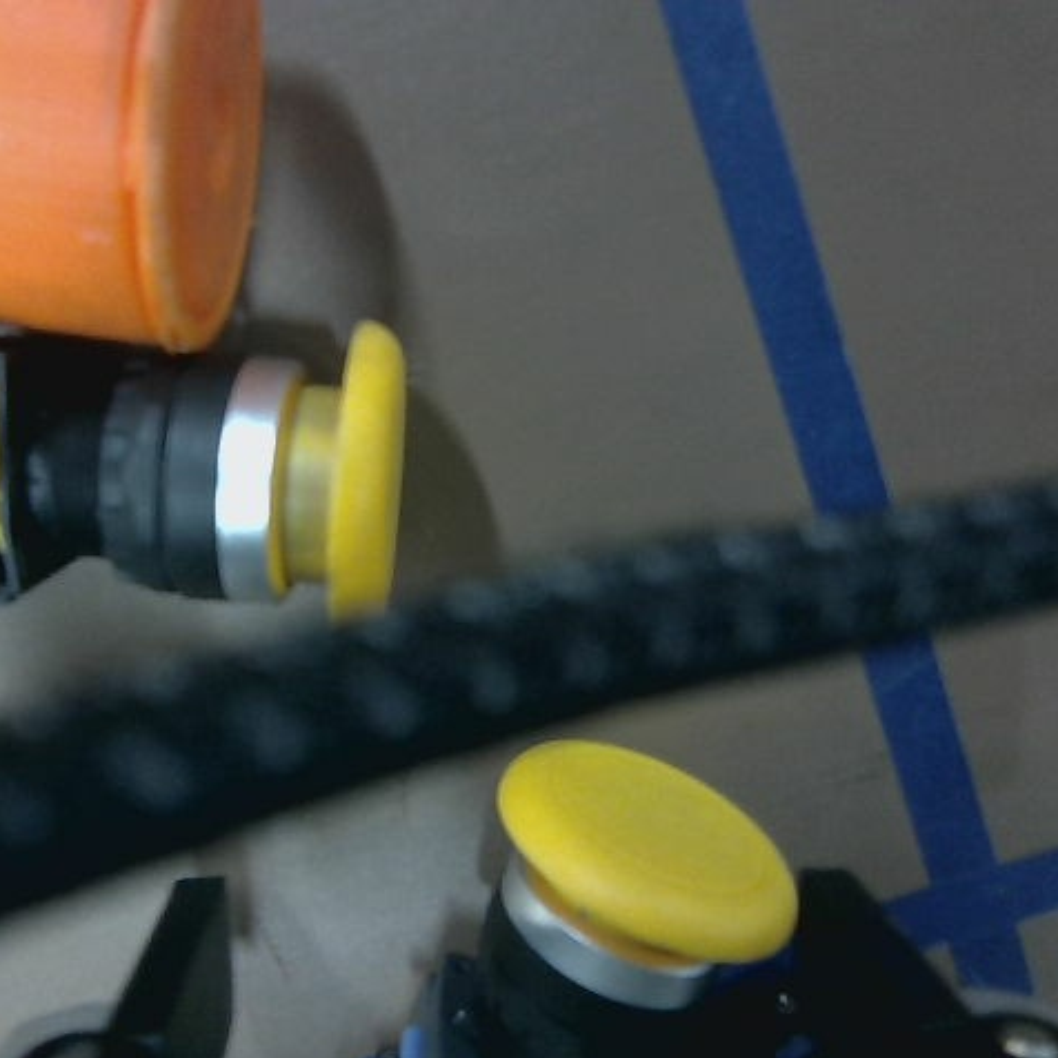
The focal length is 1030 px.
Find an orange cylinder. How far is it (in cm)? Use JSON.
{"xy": [3, 161], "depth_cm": 9.4}
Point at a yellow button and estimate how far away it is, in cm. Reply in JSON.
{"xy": [650, 856], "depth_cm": 12.2}
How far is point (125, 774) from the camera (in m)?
0.15
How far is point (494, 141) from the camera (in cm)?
13.3
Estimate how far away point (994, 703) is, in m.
0.15
